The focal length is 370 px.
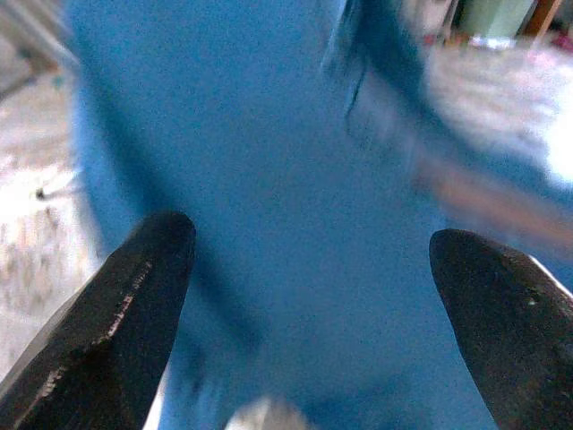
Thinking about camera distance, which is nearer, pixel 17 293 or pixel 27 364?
pixel 27 364

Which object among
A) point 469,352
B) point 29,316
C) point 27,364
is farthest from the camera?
point 29,316

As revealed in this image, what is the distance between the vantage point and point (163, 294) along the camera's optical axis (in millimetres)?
77

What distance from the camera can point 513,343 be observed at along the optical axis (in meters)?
0.066

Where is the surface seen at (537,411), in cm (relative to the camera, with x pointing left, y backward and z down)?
(-4.3, -6.3, 3.4)

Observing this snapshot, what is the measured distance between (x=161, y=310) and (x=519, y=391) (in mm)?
69

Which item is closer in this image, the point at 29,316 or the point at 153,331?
the point at 153,331

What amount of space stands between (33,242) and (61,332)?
1101 mm

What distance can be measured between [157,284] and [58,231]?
1083 mm

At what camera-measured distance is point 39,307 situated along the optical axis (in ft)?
2.804

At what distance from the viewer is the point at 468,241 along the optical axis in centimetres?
8.7

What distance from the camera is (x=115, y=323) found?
59 millimetres

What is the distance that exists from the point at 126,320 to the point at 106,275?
0.011 meters

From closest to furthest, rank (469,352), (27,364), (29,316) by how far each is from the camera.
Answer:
1. (27,364)
2. (469,352)
3. (29,316)

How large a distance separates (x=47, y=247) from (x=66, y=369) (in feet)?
3.533

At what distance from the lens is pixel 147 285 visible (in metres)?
0.069

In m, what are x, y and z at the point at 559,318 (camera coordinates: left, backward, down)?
(-0.045, -0.060, 0.017)

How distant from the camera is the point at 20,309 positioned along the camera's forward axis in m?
0.850

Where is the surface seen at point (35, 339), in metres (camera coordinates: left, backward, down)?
(0.041, -0.059, 0.020)

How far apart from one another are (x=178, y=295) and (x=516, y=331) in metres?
0.071

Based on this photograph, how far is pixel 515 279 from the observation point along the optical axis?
0.069 meters

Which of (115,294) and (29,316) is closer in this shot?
(115,294)

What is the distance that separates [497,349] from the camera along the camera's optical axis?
0.232ft
